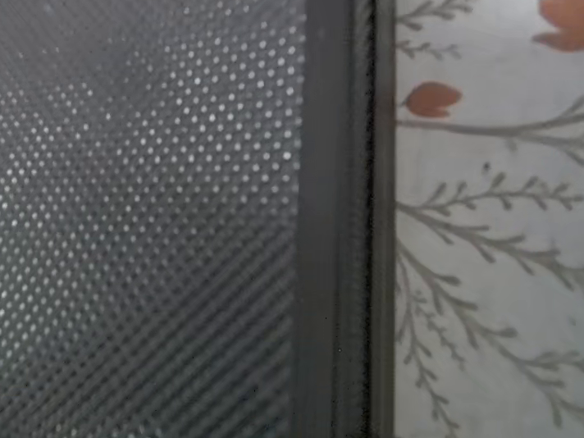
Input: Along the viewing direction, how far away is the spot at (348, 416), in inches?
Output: Somewhere near 3.4 inches.
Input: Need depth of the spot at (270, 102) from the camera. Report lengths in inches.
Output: It's roughly 3.6 inches from the lens.
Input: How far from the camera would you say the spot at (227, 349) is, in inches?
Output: Close to 3.5 inches.
